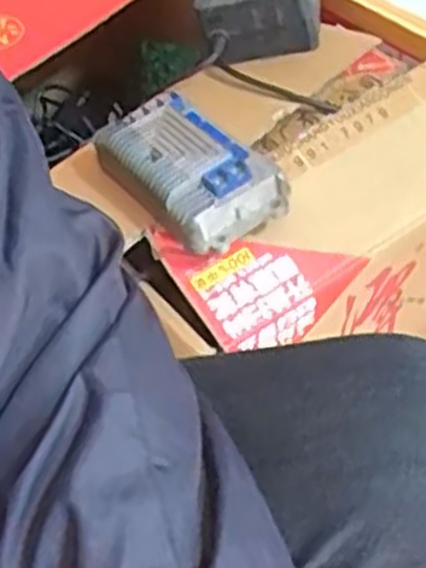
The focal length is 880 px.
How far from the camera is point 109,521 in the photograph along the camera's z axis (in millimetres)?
282

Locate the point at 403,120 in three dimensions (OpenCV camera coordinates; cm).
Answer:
(15.8, -13.5, 71.3)

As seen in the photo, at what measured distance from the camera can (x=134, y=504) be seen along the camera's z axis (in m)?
0.286

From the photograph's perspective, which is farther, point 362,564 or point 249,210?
point 249,210

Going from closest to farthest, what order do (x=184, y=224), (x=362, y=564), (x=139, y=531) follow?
(x=139, y=531) < (x=362, y=564) < (x=184, y=224)

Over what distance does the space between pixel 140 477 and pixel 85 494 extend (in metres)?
0.019

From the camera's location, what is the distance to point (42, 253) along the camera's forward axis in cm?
30.3

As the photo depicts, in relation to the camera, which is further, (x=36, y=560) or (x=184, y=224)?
(x=184, y=224)

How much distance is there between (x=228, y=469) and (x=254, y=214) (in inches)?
13.73

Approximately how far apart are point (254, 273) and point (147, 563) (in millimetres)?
395

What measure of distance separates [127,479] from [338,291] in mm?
411

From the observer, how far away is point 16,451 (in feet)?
0.989

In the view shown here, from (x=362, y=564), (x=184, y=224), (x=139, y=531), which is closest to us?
(x=139, y=531)

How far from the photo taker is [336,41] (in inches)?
32.24

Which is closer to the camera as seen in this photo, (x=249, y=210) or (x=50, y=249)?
(x=50, y=249)

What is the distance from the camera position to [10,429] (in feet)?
1.002

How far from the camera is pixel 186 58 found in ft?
3.147

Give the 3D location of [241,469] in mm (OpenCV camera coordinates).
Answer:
(11, 67, 324)

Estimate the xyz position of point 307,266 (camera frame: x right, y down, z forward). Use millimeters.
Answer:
(72, -13, 663)

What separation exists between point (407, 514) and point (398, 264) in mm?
403

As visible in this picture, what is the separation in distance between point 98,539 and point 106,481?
18mm

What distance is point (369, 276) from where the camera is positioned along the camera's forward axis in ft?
2.279

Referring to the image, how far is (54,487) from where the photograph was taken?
0.287 metres
